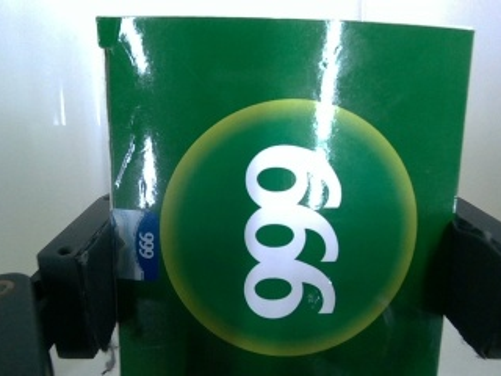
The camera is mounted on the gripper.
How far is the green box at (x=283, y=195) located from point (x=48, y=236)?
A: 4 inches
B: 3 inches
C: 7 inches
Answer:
C
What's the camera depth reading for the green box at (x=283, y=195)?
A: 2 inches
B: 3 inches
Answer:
B
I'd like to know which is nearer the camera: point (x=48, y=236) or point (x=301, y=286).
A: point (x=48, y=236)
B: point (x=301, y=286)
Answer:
B
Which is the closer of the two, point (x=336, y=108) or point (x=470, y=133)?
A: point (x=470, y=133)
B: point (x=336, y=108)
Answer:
B
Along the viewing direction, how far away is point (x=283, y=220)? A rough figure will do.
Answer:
3 inches
